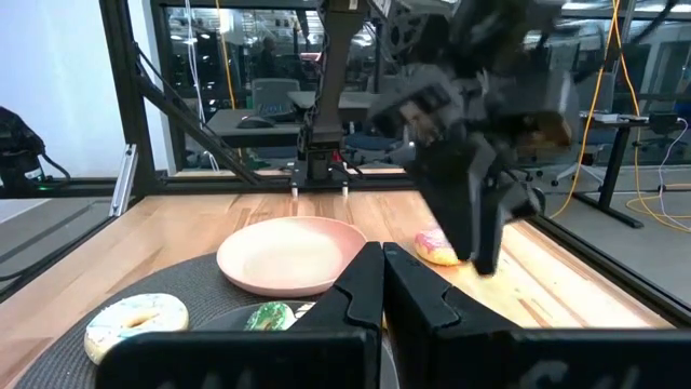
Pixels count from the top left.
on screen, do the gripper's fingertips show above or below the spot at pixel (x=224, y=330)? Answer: above
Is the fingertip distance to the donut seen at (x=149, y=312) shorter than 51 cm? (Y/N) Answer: Y
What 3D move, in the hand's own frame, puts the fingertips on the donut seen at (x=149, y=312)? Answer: 20.3 cm left, 16.6 cm down, 17.7 cm forward
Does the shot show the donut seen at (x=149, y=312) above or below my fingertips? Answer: below
